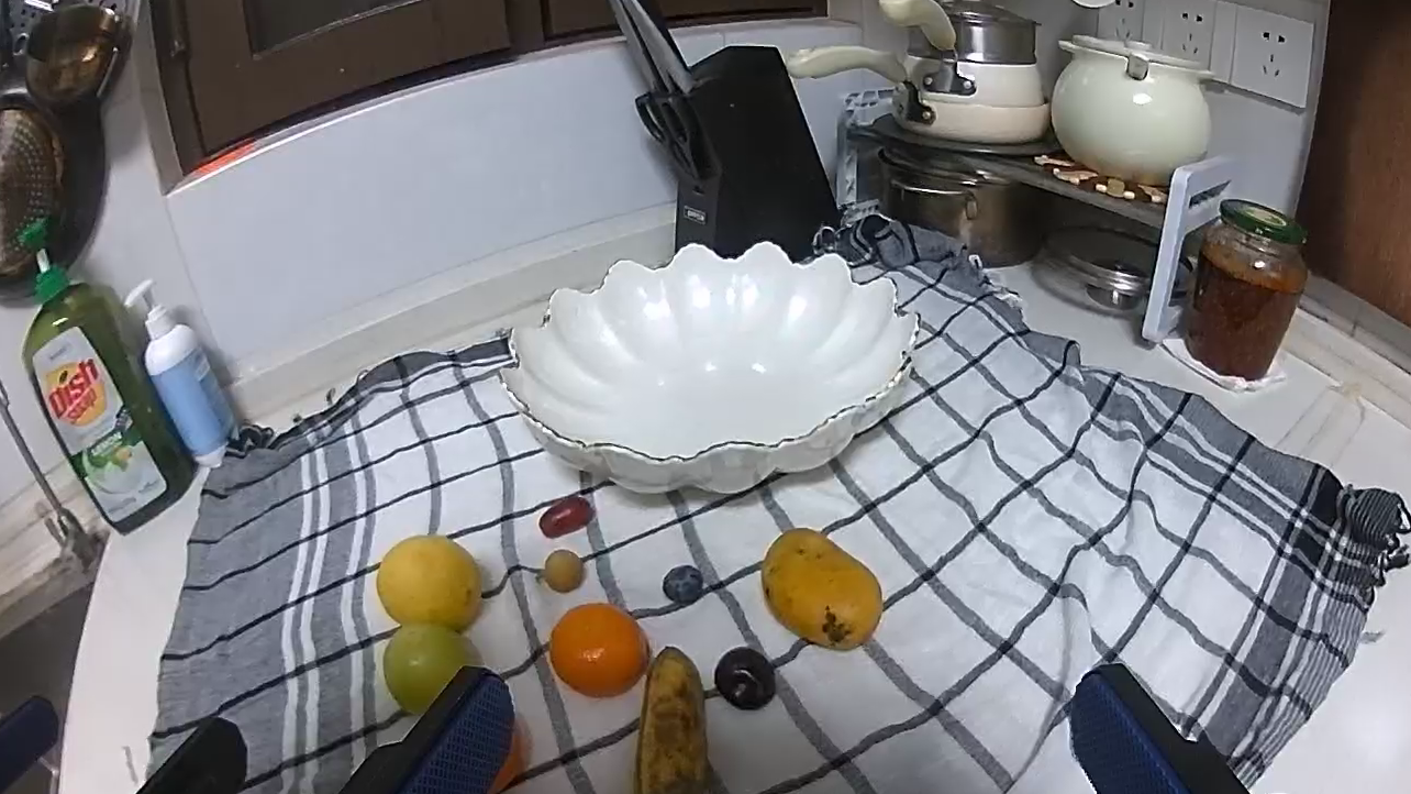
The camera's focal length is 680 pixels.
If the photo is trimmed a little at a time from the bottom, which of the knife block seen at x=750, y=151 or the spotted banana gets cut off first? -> The spotted banana
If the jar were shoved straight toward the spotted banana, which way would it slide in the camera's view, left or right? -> Left
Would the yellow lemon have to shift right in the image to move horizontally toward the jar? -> Yes
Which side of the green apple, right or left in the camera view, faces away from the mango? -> Left
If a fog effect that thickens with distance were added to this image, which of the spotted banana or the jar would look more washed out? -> The jar
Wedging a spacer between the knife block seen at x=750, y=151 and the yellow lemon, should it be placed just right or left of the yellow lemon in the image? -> Right
